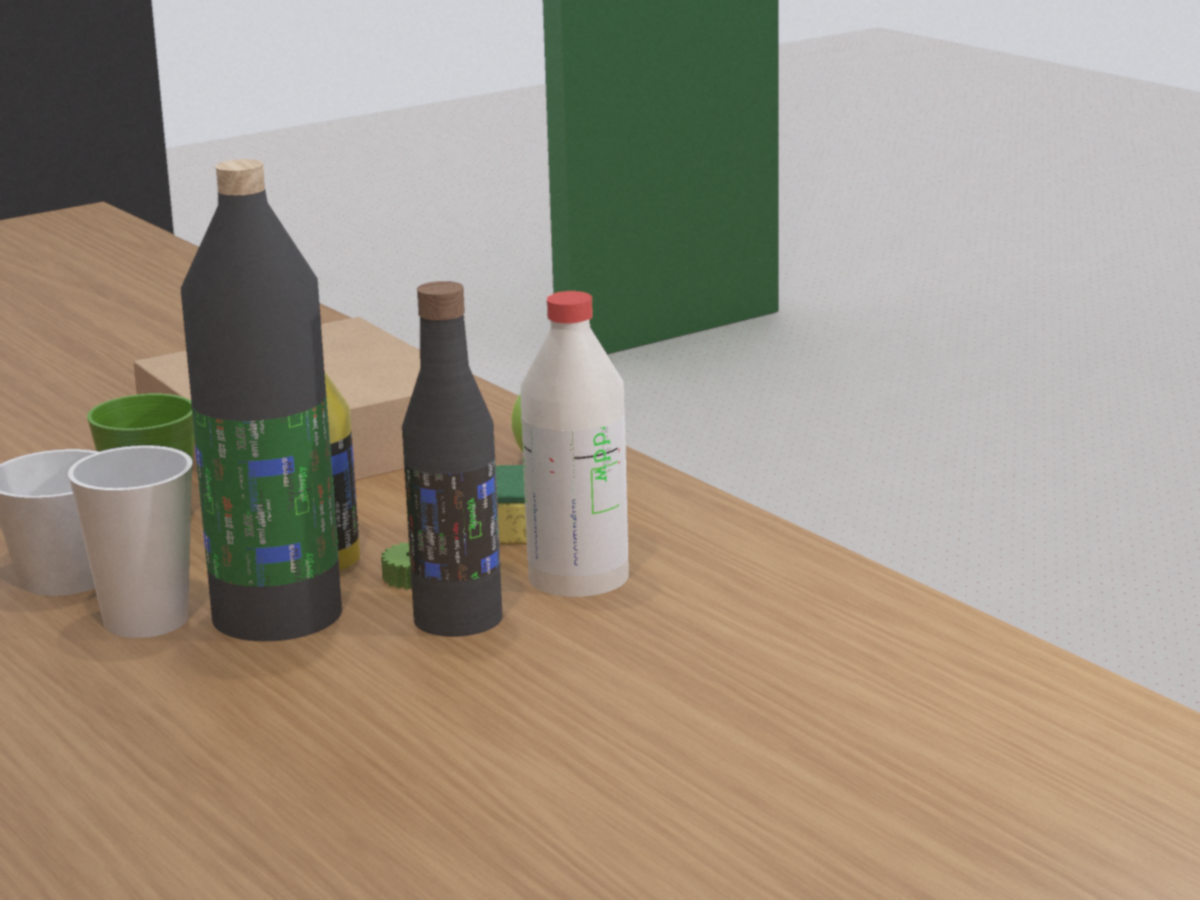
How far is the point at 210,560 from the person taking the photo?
1.548 m

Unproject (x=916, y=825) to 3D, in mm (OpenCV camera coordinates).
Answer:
(175, 208, 1298)

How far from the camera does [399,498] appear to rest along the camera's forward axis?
1.780 m

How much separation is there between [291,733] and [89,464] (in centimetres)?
26.5

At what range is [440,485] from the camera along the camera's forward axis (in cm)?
150.8

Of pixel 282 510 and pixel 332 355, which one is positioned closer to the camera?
pixel 282 510

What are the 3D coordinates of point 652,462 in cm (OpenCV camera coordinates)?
(4.1, 1.0, 183.6)

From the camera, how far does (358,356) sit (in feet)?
6.281

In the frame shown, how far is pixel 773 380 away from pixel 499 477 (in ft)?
9.316

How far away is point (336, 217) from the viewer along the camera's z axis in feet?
18.883

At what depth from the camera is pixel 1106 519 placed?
382.0cm

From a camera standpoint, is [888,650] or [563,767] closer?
[563,767]

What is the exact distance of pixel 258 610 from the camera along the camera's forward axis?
60.58 inches

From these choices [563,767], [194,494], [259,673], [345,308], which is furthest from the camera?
[345,308]

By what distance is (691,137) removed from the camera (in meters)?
4.659

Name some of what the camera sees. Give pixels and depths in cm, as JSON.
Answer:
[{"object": "bottle", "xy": [574, 458], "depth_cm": 156.5}]

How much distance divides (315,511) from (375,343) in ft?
1.419

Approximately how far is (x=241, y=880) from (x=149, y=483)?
400 mm
